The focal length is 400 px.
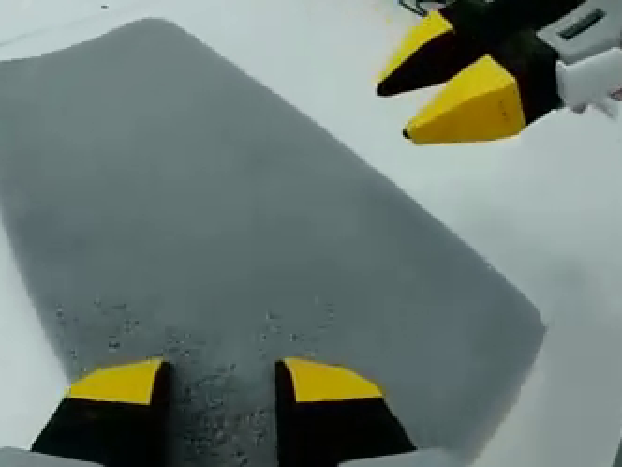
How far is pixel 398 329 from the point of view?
159 mm

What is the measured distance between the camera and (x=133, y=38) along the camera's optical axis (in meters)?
0.30

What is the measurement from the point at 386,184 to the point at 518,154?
0.17m

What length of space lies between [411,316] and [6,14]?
0.53 m

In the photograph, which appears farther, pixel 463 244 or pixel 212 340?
pixel 463 244

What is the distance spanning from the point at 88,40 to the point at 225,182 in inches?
9.31

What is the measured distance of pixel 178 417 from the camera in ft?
0.39

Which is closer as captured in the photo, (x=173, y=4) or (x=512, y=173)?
(x=512, y=173)

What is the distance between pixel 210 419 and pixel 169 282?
6.1 cm

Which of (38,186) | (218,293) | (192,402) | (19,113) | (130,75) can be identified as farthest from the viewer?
(130,75)

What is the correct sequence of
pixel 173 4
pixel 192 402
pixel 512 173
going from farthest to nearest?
pixel 173 4
pixel 512 173
pixel 192 402

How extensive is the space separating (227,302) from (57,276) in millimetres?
77

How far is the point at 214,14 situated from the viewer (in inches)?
15.18

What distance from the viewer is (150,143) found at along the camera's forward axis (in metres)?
0.22

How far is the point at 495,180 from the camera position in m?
0.28

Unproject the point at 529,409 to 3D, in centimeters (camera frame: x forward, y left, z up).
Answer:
(16.3, -11.1, -8.9)

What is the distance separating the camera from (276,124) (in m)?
0.26

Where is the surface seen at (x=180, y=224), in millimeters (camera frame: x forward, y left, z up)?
(181, 61, 4)

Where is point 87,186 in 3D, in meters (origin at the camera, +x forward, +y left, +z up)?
(0.183, 0.116, 0.023)

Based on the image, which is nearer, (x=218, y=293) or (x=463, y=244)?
(x=218, y=293)

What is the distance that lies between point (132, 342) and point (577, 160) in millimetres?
429

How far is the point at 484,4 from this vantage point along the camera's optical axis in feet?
0.51

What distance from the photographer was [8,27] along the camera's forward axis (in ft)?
0.97
